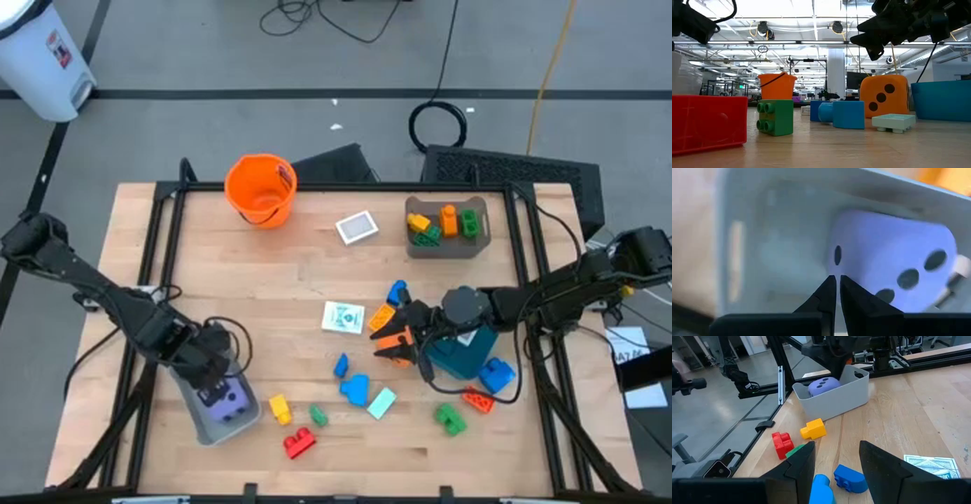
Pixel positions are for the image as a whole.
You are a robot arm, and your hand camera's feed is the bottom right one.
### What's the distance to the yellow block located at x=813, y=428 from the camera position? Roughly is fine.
345 millimetres.

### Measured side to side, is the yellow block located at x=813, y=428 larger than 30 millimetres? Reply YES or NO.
YES.

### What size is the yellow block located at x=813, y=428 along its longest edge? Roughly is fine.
My estimate is 57 millimetres.

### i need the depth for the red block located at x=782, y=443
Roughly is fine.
Close to 326 millimetres.

